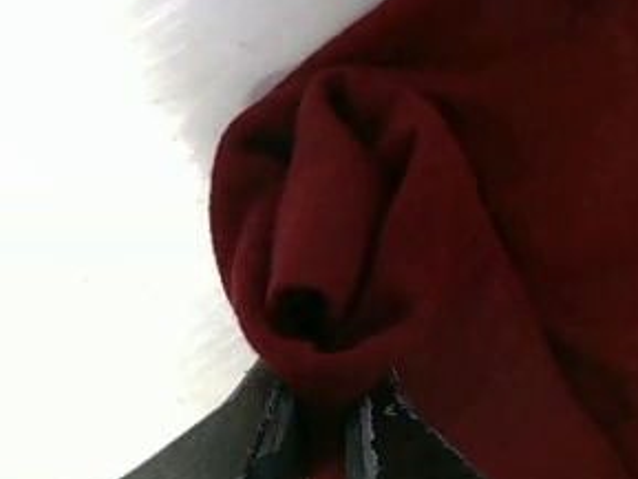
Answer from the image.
(1) How far is the surface at (367,80) from where the picture was taken? Tell me briefly.
Solution: Maybe 5.6in.
(2) How far is the surface at (217,40) away from the surface at (504,38)? Tell me briefly.
Solution: About 1.8in, straight-line.
(3) Seen from the camera, which is farther off, the surface at (217,40) or the surface at (16,460)? Tell me briefly.
Solution: The surface at (16,460) sits farther back.
